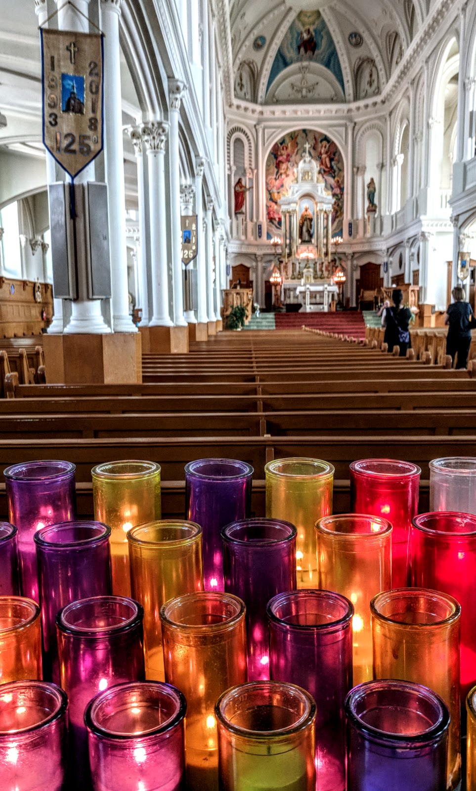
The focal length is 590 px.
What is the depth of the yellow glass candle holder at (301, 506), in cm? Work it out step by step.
Endpoints: (298, 457), (298, 588)
True size ~ 20.7 cm
Size in pixels = 588 - 457 = 131 px
Distance = focal length * true size / size in pixels = 590 * 20.7 / 131 = 93.2 cm
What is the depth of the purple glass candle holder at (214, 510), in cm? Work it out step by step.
Endpoints: (219, 458), (219, 591)
True size ~ 21.9 cm
Size in pixels = 591 - 458 = 133 px
Distance = focal length * true size / size in pixels = 590 * 21.9 / 133 = 97.2 cm
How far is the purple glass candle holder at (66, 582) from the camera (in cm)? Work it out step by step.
Endpoints: (47, 526), (58, 684)
True size ~ 20.2 cm
Size in pixels = sqrt((58 - 47)**2 + (684 - 526)**2) = 158 px
Distance = focal length * true size / size in pixels = 590 * 20.2 / 158 = 75.4 cm
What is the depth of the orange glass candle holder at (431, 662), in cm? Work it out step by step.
Endpoints: (448, 595), (447, 790)
True size ~ 20.6 cm
Size in pixels = sqrt((448 - 447)**2 + (790 - 595)**2) = 195 px
Distance = focal length * true size / size in pixels = 590 * 20.6 / 195 = 62.3 cm
